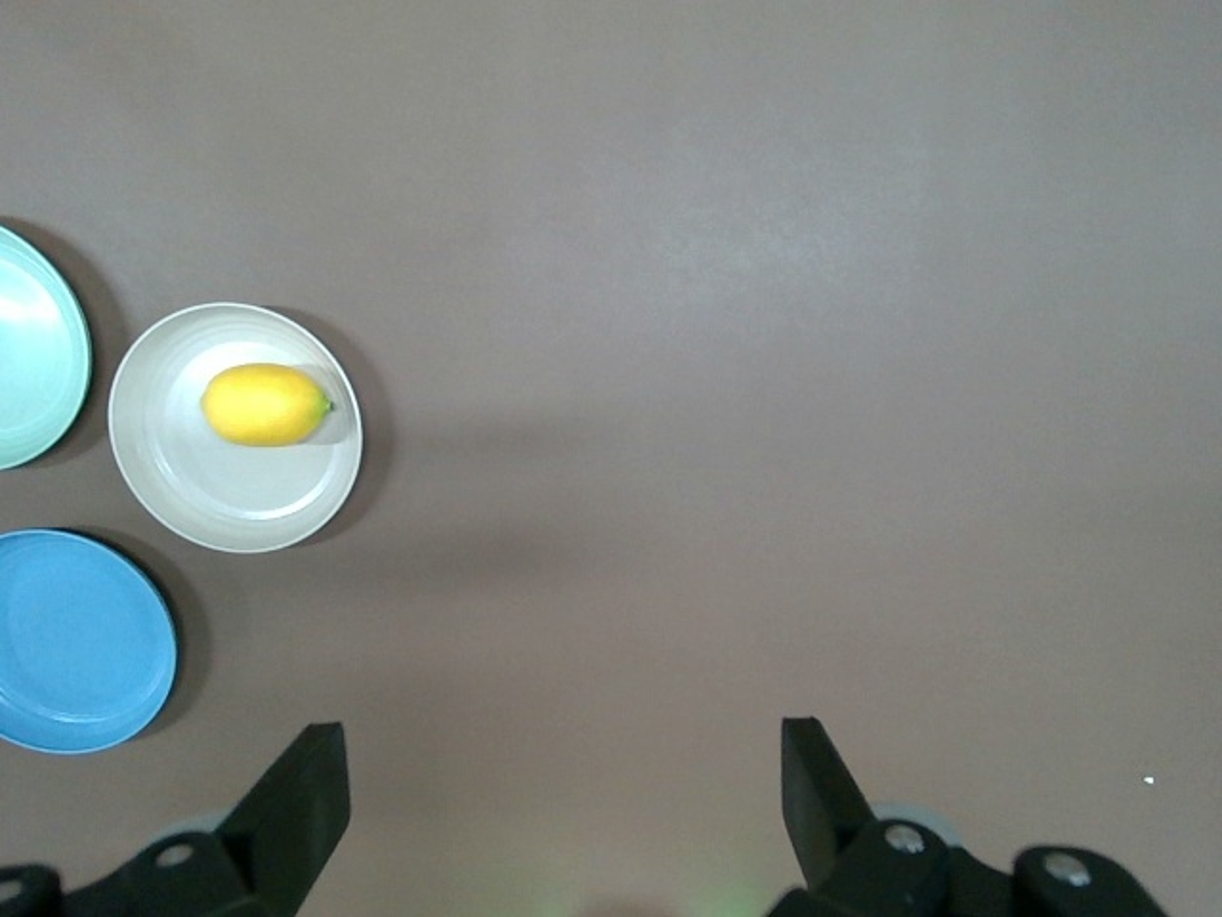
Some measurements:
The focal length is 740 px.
Operator: If air were blown at the yellow lemon from the photo's middle outward, which way would the yellow lemon be pushed, right or left?
[a] right [b] left
Robot: b
Operator: Which vertical edge of the frame is not the closest one to the yellow lemon, right or left?
[a] right [b] left
Robot: a
Operator: If only the right half of the picture were blacked out, would the blue plate at (x=77, y=640) be mostly blacked out too?
[a] no [b] yes
Robot: a
Operator: Suppose the image is mirrored across its horizontal midline. Is the blue plate at (x=77, y=640) then right or left of centre?
[a] left [b] right
Robot: a
